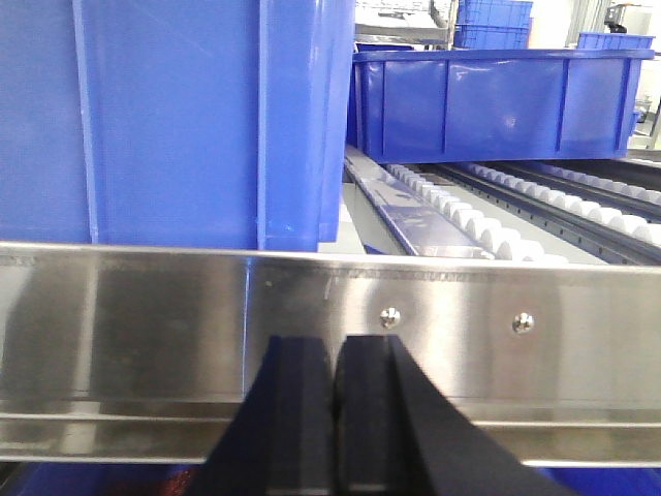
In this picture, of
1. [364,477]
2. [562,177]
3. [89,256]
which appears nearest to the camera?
[364,477]

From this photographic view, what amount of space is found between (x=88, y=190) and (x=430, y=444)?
0.197 meters

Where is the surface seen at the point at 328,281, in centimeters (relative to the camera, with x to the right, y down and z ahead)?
(0.0, 2.1, 21.7)

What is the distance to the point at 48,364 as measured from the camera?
0.218 m

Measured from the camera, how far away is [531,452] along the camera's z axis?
0.235 metres

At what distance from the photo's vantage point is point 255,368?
0.234 meters

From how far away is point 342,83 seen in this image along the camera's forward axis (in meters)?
0.251

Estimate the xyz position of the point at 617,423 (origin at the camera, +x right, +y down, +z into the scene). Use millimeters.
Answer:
(137, 91, 245)

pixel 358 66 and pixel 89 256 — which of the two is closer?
pixel 89 256

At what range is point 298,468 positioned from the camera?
0.069 metres

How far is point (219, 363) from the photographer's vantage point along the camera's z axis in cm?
23.1

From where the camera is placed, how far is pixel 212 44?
0.214 meters

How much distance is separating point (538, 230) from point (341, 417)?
0.552 metres

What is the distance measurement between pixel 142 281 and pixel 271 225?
62 millimetres

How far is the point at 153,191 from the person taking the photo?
0.233m

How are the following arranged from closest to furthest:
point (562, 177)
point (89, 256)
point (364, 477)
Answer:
point (364, 477) < point (89, 256) < point (562, 177)

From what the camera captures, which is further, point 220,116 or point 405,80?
point 405,80

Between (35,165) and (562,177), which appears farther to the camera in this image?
(562,177)

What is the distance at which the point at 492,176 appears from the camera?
73.5cm

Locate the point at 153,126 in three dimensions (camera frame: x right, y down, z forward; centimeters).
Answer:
(-7.6, -4.6, 22.3)

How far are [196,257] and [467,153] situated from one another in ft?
2.373

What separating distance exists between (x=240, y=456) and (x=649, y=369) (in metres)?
0.233

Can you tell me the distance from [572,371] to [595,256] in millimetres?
286
